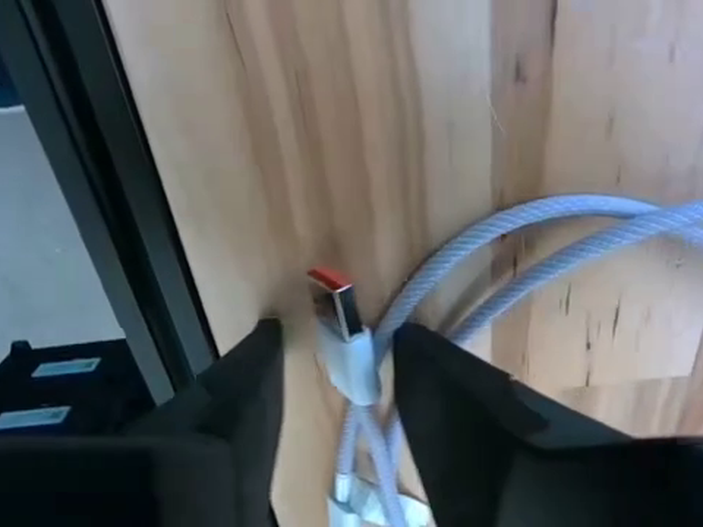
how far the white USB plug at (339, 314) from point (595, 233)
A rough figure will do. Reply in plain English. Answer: The estimated distance from point (595, 233) to the white USB plug at (339, 314) is 2in.
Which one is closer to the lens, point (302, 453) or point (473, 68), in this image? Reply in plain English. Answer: Looking at point (302, 453) and point (473, 68), what sits nearer the lens is point (473, 68).
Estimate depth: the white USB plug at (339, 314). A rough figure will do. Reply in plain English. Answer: From the lens, the white USB plug at (339, 314) is about 4in away.
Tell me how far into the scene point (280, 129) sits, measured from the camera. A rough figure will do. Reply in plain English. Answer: Relative to the camera, point (280, 129) sits at a depth of 3in.
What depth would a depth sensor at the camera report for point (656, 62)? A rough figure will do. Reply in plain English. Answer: The estimated depth of point (656, 62) from the camera is 3in.
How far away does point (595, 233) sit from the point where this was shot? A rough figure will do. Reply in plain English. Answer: From the lens, point (595, 233) is about 4in away.
